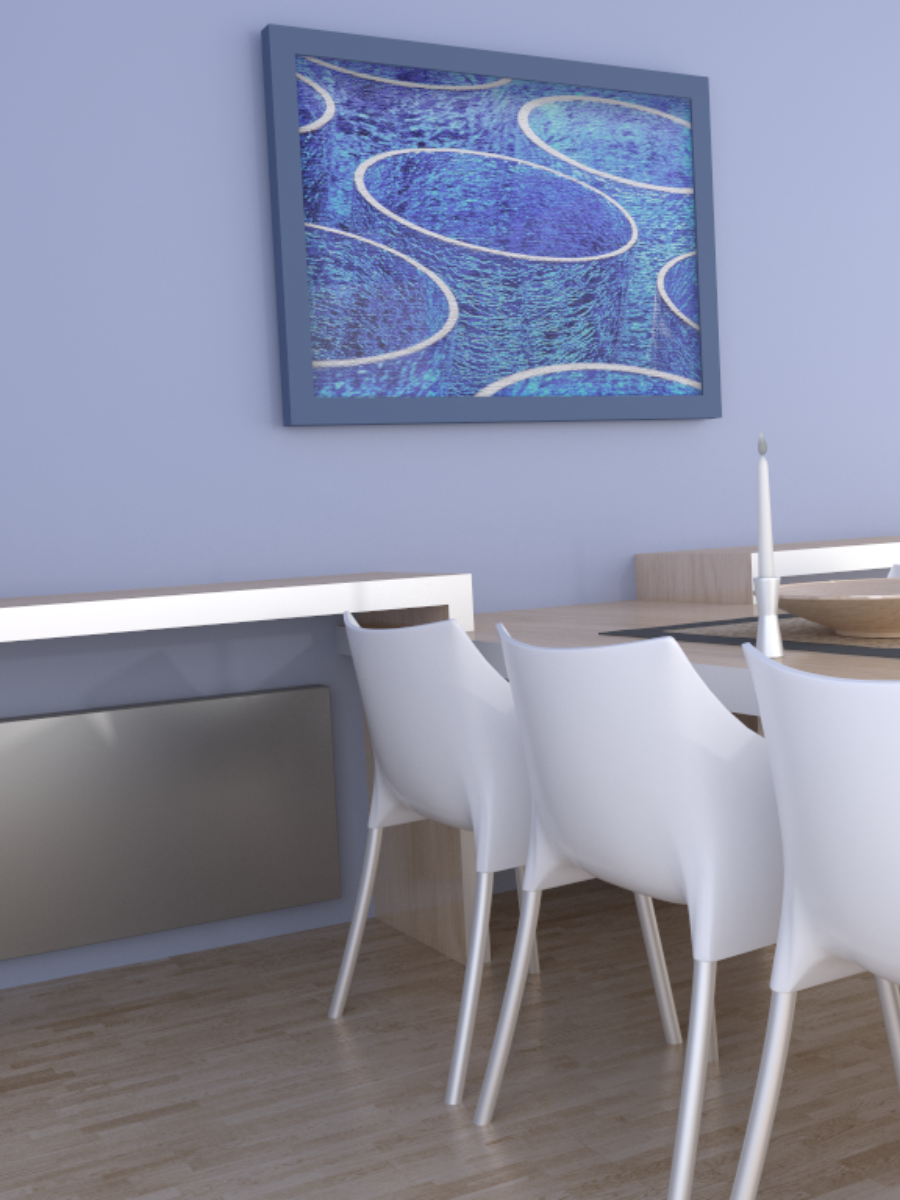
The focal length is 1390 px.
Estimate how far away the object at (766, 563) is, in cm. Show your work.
Edge pixels: (759, 435), (772, 658)
Real span ≈ 34.7 cm
Span in the image = √((772 - 759)² + (658 - 435)²) = 223 px
Distance from the camera = focal length · real span / span in the image = 1390 · 34.7 / 223 = 216.3 cm
